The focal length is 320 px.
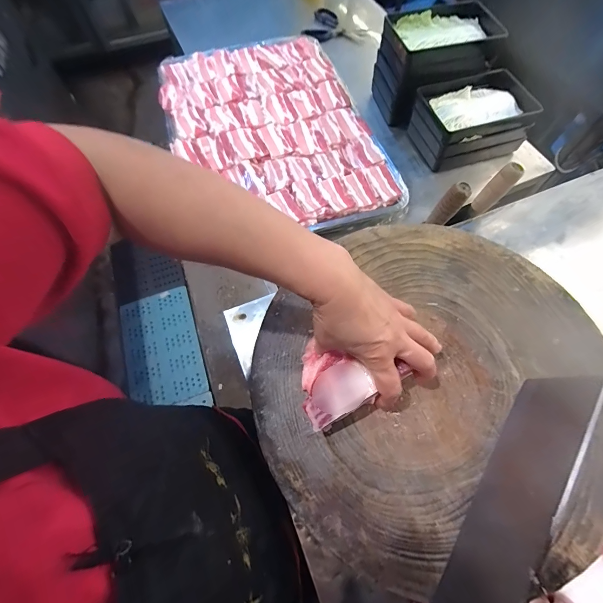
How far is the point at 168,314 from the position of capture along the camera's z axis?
1.321 m

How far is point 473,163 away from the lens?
61.5 cm

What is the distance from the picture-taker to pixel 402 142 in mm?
656

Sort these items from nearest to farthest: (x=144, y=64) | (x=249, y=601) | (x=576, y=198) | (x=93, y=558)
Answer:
1. (x=93, y=558)
2. (x=249, y=601)
3. (x=576, y=198)
4. (x=144, y=64)

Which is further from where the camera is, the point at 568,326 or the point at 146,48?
the point at 146,48

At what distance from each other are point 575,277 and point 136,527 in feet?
2.212

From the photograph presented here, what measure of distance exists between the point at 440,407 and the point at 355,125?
21.58 inches

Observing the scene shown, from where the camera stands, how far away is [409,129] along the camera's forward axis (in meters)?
0.647

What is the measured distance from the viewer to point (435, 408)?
1.143 feet

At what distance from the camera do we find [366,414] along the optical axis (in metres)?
0.347

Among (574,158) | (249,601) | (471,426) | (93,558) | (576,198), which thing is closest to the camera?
(93,558)

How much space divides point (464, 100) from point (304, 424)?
24.86 inches

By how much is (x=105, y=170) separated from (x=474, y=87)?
0.673 meters

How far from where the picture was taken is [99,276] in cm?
143.8

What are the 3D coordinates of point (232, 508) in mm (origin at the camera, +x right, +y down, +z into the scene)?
(-53, 159, 246)

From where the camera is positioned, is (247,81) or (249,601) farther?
(247,81)

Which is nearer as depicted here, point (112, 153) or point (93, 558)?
point (93, 558)

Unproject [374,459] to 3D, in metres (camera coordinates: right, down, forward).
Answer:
(0.075, 0.163, 0.329)

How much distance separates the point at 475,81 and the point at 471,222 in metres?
0.284

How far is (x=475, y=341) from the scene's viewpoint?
378mm

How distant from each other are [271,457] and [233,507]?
0.085 meters

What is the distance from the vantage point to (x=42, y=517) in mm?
140

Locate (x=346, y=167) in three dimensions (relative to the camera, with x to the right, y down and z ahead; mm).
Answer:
(82, -247, 590)
